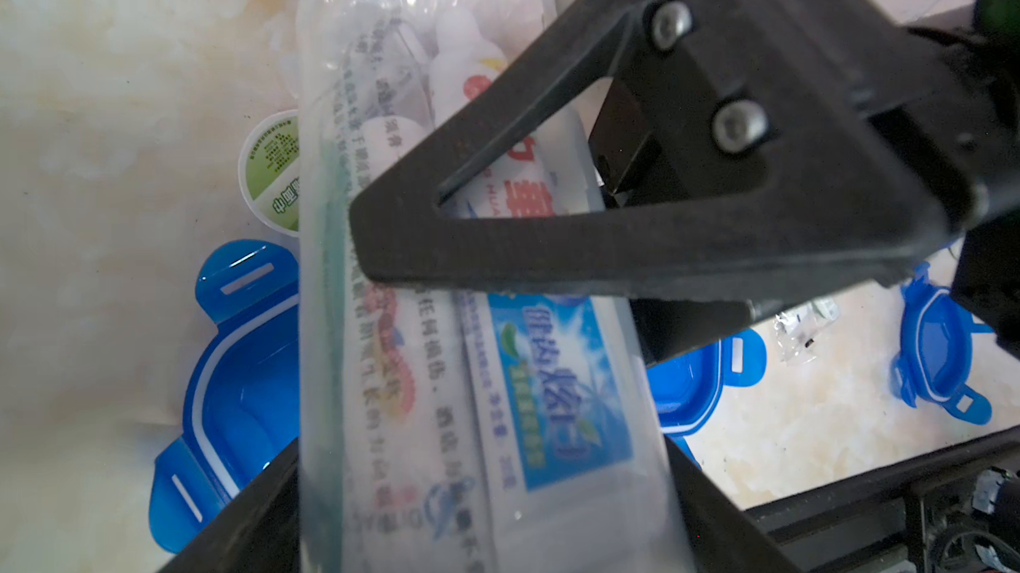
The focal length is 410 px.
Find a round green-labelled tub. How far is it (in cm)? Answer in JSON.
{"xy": [273, 174], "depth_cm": 16.0}
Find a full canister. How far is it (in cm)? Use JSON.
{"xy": [366, 2], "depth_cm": 9.9}
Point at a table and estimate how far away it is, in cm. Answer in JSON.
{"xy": [40, 97], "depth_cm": 13.7}
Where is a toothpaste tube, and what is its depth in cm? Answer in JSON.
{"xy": [556, 385], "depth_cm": 6.6}
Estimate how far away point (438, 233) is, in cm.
6.6
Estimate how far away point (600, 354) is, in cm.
6.9
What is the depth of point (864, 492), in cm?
28.8
